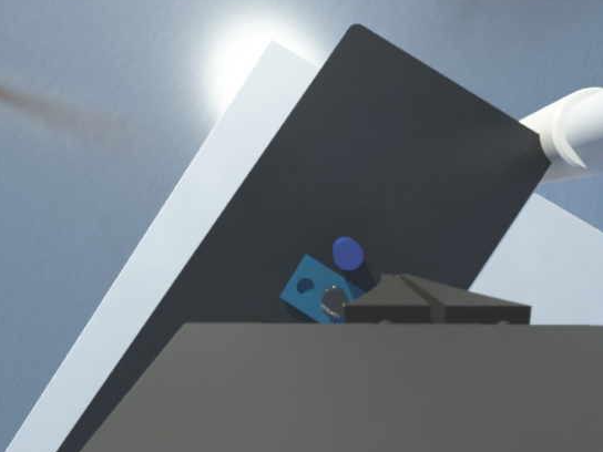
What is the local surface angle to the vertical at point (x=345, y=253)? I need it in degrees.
90

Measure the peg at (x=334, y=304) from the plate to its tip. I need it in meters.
0.02

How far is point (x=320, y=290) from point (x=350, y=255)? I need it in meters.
0.07

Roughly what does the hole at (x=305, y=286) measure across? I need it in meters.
0.02

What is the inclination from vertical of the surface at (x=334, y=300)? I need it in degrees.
90

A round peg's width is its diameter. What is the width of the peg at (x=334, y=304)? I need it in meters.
0.03

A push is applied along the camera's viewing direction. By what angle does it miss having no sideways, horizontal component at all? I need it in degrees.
6

